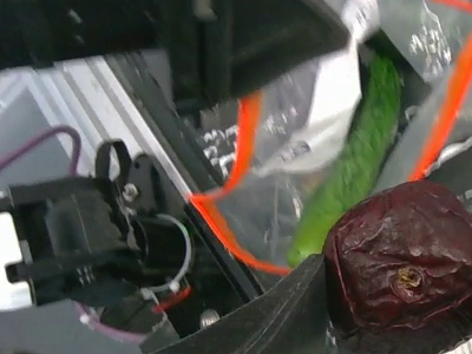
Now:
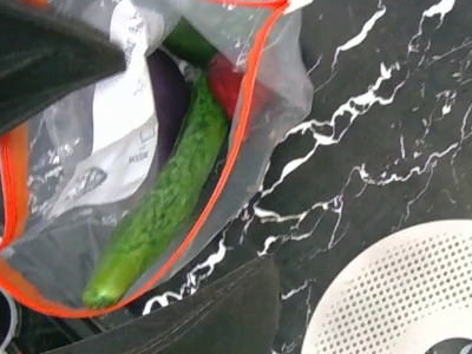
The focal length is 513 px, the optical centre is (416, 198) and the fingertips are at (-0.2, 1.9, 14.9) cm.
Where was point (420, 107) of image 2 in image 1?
out of view
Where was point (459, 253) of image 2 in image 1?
out of view
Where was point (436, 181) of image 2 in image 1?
out of view
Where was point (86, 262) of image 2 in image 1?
[271, 219]
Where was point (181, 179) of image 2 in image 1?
[364, 153]
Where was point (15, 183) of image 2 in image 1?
[246, 139]
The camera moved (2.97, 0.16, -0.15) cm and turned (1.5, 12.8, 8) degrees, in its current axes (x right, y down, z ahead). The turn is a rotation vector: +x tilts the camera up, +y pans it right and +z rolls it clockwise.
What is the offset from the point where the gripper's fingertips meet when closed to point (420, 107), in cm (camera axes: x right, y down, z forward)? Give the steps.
In image 1: out of view, so can't triangulate
Depth by eye ≈ 39.8 cm
Right of the camera = (x − centre x) × depth / focal length = (420 − 416) × 39.8 / 513 = 0.3 cm
Down from the camera = (y − centre y) × depth / focal length = (107 − 198) × 39.8 / 513 = -7.1 cm
From the fingertips = (right, down, depth) − fingertips = (0.3, -7.1, 39.8) − (-0.2, 1.9, 14.9) = (0.5, -9.0, 24.9) cm
Between the fingers? no
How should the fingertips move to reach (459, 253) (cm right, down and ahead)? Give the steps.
In image 1: out of view, so can't triangulate
Depth by eye ≈ 32.0 cm
Right of the camera = (x − centre x) × depth / focal length = (459 − 416) × 32.0 / 513 = 2.7 cm
Down from the camera = (y − centre y) × depth / focal length = (253 − 198) × 32.0 / 513 = 3.4 cm
From the fingertips = (right, down, depth) − fingertips = (2.7, 3.4, 32.0) − (-0.2, 1.9, 14.9) = (2.9, 1.5, 17.1) cm
Between the fingers? no
